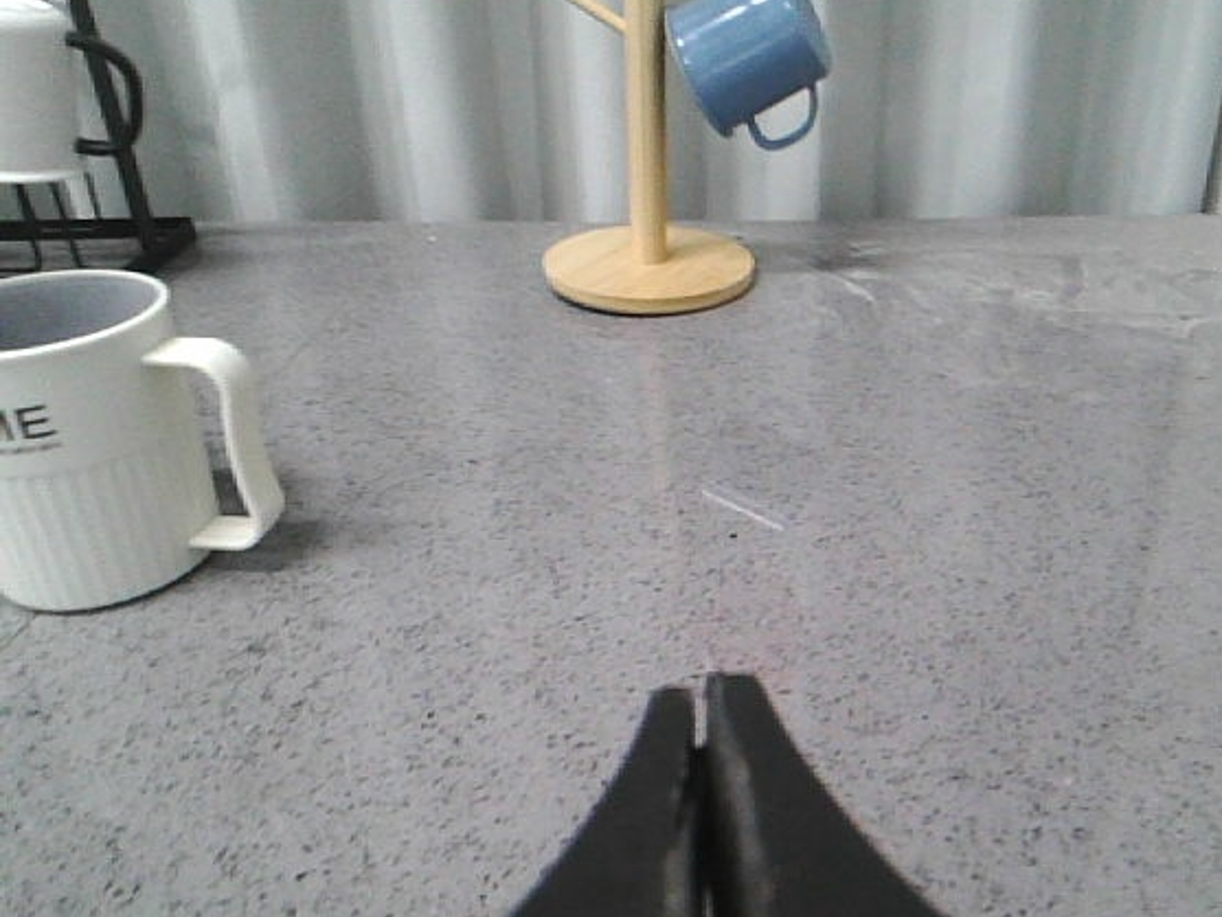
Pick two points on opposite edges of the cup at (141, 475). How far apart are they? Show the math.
Physical size ≈ 10.7 cm
Edges: (141, 275), (141, 593)
Size in pixels = 593 - 275 = 318 px
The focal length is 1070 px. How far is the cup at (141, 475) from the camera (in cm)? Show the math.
Distance = focal length · physical size / size in pixels = 1070 · 10.7 / 318 = 36.0 cm
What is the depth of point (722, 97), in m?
0.552
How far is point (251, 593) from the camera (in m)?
0.366
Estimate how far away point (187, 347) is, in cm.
34.2
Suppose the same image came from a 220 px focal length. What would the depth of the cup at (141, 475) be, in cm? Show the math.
Distance = focal length · physical size / size in pixels = 220 · 10.7 / 318 = 7.4 cm
